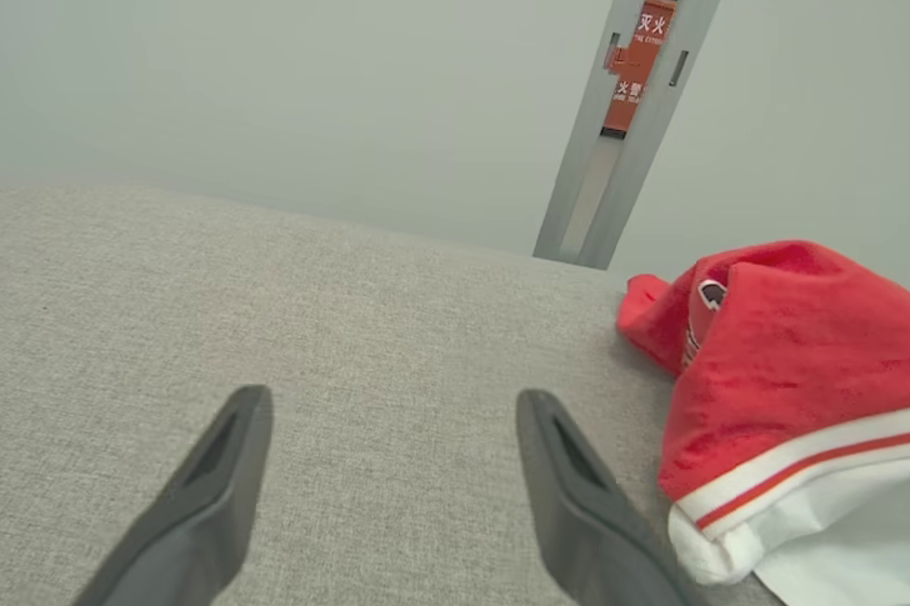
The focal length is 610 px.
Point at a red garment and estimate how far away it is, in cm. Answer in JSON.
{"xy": [840, 406], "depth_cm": 20.8}
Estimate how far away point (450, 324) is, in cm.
33.5
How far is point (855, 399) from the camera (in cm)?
20.7
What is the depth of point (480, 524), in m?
0.23
